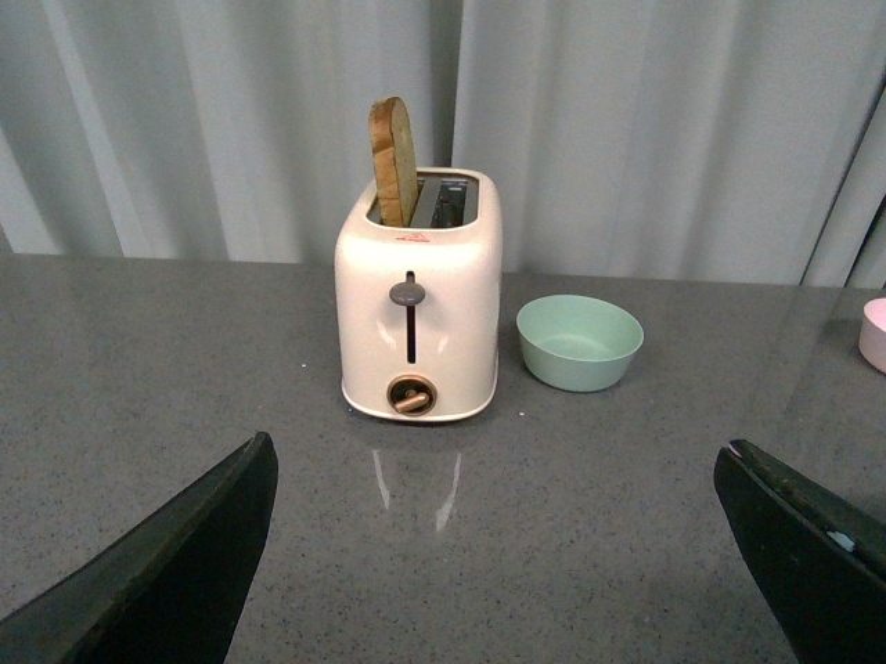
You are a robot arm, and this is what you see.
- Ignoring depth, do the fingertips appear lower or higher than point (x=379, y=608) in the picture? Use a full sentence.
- The fingertips are higher in the picture.
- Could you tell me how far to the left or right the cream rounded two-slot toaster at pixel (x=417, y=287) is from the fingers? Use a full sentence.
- The lateral move that lines the hand up with the cream rounded two-slot toaster at pixel (x=417, y=287) is 1.0 in left.
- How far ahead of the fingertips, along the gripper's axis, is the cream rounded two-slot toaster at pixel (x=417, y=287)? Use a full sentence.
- The cream rounded two-slot toaster at pixel (x=417, y=287) lies ahead of the gripper tips, along the gripper axis, by 10.4 in.
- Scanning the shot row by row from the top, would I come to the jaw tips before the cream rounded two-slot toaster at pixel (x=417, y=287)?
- No.
